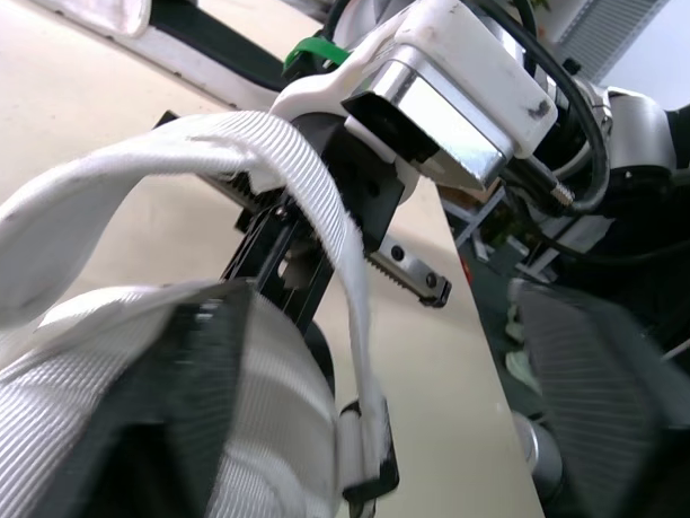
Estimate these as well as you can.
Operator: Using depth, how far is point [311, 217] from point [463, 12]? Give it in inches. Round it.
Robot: 2 in.
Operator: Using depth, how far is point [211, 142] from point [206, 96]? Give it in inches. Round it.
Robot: 10 in.
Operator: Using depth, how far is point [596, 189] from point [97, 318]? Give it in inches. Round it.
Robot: 6 in.
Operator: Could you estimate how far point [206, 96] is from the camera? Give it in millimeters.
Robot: 323 mm.
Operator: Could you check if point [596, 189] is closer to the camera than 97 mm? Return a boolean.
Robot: False
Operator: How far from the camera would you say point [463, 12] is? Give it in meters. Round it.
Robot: 0.10 m.
